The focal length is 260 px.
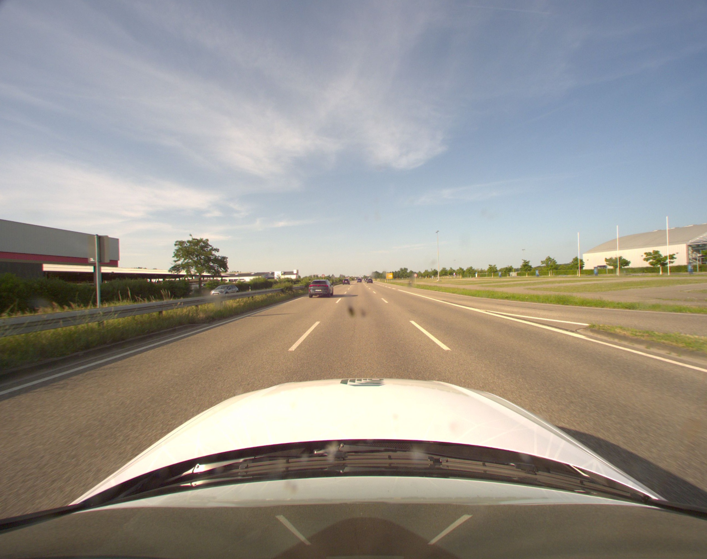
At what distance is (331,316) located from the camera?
36.6 feet

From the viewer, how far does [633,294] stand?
85.2 feet

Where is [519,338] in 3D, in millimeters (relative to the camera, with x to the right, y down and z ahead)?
(3934, 1473, 6477)

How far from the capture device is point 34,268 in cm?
3124

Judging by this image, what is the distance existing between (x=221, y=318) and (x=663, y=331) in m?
13.5

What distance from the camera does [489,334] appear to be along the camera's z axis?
7069mm

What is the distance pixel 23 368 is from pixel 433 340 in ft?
25.0

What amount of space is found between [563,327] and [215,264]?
52.3m

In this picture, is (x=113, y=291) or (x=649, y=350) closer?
(x=649, y=350)

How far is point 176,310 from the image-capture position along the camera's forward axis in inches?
386

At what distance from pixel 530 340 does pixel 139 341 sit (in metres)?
9.55

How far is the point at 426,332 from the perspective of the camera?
753 cm

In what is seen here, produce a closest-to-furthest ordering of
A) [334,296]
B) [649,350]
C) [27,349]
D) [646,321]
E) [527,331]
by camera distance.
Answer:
[27,349] → [649,350] → [527,331] → [646,321] → [334,296]

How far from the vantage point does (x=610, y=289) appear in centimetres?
3307

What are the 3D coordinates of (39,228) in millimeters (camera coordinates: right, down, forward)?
(-38170, -5888, 31680)

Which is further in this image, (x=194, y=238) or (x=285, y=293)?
(x=194, y=238)

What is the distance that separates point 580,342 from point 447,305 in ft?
30.0

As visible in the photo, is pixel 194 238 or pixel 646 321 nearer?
pixel 646 321

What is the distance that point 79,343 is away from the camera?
5.36 metres

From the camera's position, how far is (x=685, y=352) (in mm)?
4951

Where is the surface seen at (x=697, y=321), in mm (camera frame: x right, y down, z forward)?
(10989, 1384, 8565)

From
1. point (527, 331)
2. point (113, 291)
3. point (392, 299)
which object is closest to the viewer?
point (527, 331)

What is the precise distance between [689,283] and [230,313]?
54.0 metres
